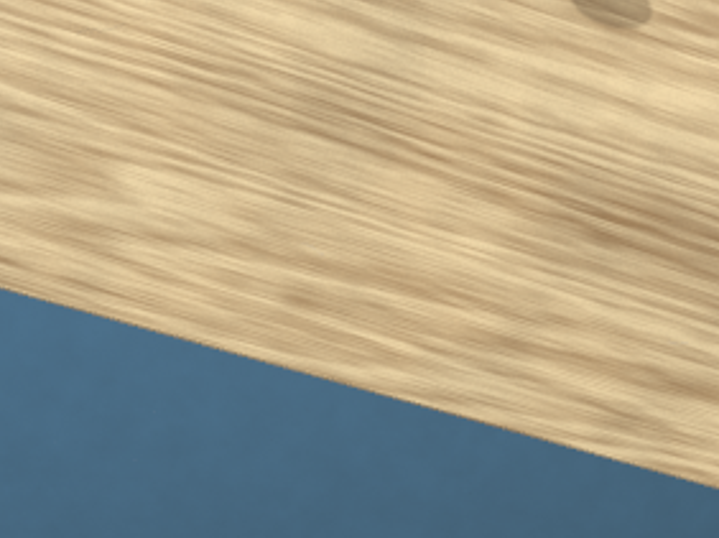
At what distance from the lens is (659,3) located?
19.3 cm

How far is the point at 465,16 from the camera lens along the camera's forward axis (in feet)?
0.634

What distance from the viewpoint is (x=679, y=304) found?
8.84 inches

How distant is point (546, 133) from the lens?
20.5cm

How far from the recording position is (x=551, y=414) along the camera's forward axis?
238mm

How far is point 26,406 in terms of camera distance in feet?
3.297

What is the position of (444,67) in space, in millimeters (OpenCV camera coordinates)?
(21, -49, 198)

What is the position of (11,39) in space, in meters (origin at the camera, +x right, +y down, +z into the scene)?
(-0.084, -0.056, 0.193)

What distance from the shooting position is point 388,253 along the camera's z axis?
0.217 meters

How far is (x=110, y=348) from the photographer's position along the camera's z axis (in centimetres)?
97.4

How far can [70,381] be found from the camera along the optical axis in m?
0.991
